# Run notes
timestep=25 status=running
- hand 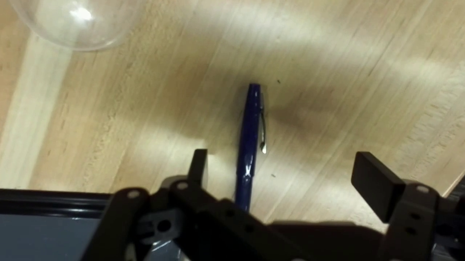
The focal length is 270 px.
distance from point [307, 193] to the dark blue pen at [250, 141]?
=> 0.058 m
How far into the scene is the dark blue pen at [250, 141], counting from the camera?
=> 0.162 m
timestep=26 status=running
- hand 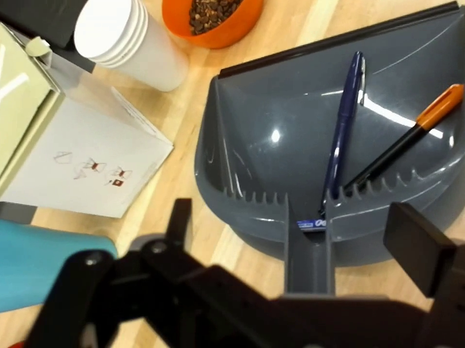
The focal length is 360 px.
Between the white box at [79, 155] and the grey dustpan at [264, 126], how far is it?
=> 0.180 m
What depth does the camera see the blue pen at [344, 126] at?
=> 0.312 m
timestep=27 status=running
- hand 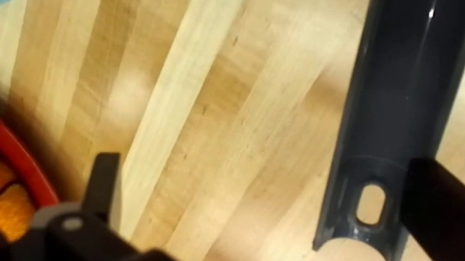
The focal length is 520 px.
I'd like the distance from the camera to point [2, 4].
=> 0.335 m
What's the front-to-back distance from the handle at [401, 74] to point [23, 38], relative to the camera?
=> 0.169 m
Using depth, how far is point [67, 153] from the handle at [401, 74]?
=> 0.262 m
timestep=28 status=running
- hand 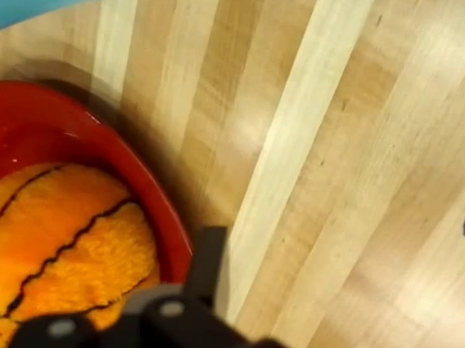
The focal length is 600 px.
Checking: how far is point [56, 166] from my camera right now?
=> 0.403 m
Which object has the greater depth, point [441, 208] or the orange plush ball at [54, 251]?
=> the orange plush ball at [54, 251]
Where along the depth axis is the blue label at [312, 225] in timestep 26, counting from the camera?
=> 0.296 m
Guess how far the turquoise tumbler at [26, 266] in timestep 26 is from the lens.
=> 0.321 m
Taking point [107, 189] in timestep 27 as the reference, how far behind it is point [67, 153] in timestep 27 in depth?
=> 0.236 m
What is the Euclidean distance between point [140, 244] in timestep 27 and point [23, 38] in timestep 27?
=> 0.167 m
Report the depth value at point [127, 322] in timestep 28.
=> 0.118 m
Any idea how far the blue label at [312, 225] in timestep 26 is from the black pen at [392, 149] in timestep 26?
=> 0.089 m
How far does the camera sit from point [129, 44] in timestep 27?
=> 0.306 m
